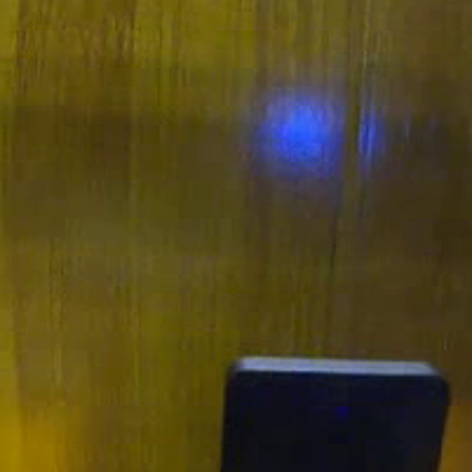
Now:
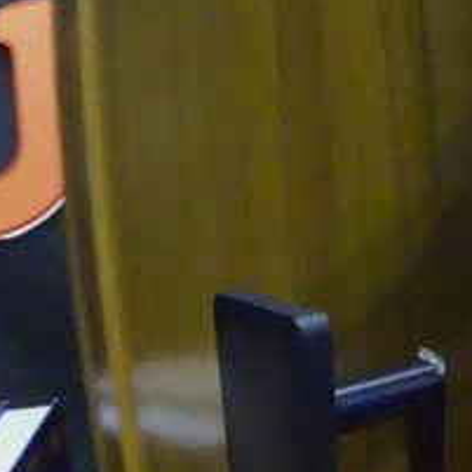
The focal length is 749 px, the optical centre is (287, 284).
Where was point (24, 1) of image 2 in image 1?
out of view
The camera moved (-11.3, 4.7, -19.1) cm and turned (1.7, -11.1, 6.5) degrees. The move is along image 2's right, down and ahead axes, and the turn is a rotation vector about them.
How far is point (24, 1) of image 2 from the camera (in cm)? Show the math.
Match in image 1: out of view, so can't triangulate
Depth ~ 71.5 cm
